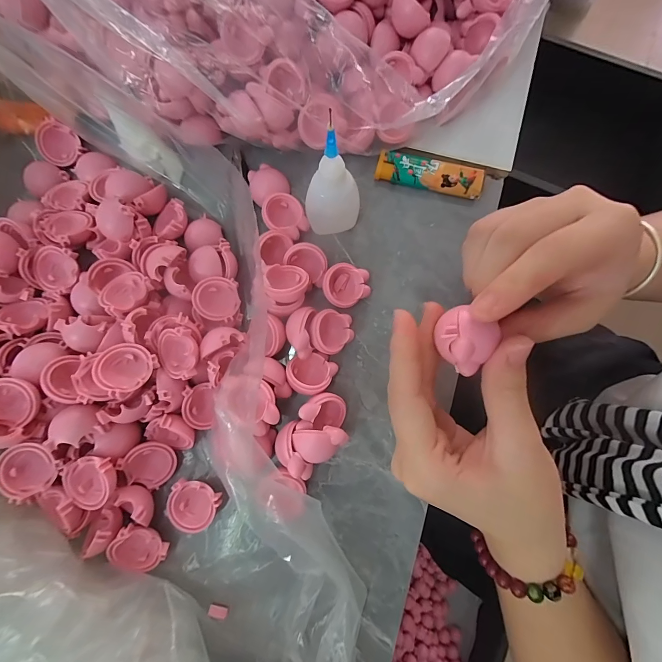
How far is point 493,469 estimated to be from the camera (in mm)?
153

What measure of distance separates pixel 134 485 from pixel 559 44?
1.183 m

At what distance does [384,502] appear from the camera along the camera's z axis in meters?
0.213

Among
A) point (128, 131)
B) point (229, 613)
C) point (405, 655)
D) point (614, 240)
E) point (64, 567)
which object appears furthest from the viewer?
point (405, 655)

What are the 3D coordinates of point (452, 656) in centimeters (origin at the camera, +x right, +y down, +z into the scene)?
(29.8, 79.8, 80.8)

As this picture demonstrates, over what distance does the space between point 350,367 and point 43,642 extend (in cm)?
20.3

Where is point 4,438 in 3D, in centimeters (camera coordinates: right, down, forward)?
(-17.7, 5.8, 17.8)

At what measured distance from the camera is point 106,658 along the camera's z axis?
15.7 centimetres

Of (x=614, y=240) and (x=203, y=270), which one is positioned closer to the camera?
(x=614, y=240)

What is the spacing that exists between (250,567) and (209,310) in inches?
6.39

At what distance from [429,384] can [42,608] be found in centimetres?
21.8

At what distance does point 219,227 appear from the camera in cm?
24.3

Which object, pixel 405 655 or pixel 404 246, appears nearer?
pixel 404 246

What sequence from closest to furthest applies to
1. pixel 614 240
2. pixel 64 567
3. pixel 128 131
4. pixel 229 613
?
pixel 614 240 → pixel 64 567 → pixel 229 613 → pixel 128 131

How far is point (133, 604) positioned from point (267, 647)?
0.081 m

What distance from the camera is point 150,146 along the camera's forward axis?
233mm

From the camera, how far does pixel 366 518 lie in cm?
21.2

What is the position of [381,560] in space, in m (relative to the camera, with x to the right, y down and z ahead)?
(0.032, 0.145, 0.209)

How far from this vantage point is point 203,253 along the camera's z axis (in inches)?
8.73

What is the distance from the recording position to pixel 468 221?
9.74 inches

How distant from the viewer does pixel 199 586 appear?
0.203 metres

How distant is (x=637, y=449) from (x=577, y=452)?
0.046 metres
